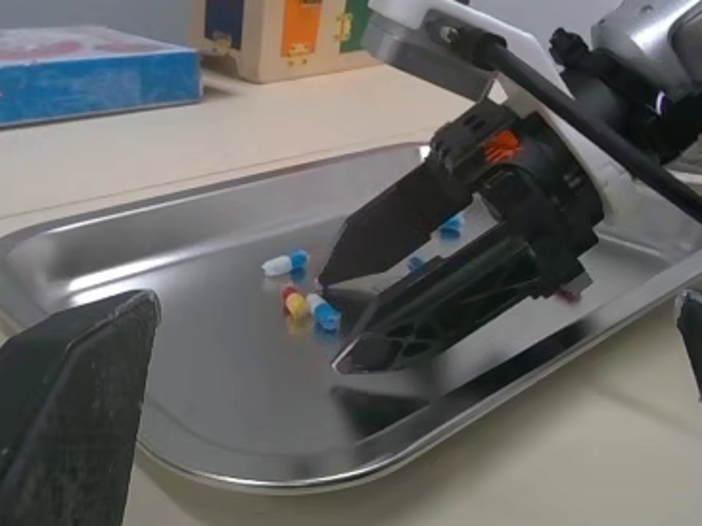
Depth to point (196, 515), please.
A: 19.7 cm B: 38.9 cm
A
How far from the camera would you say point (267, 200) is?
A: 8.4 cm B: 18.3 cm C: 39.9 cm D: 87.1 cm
C
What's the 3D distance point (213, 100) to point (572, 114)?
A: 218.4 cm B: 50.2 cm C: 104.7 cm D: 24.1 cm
B
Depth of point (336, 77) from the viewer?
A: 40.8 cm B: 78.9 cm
B
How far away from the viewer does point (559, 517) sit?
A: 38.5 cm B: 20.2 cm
B
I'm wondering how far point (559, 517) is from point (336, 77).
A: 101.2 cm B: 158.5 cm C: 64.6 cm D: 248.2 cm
C
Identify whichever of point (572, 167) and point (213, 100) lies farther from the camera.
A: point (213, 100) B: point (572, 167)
A
